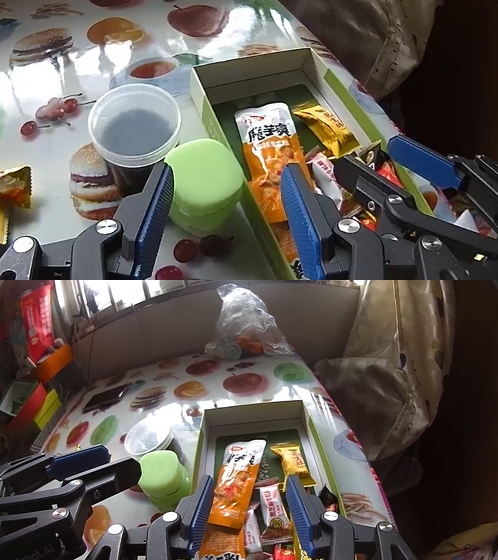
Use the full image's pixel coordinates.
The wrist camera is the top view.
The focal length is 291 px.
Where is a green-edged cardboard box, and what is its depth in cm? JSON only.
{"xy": [207, 105], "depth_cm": 25.2}
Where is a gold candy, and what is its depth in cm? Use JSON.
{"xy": [326, 129], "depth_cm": 26.6}
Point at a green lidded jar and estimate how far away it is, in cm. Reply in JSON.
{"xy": [206, 182], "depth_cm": 17.5}
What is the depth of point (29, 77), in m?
0.288
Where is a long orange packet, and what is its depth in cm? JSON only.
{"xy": [268, 152], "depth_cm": 24.6}
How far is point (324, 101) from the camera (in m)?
0.320
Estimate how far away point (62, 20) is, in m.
0.366
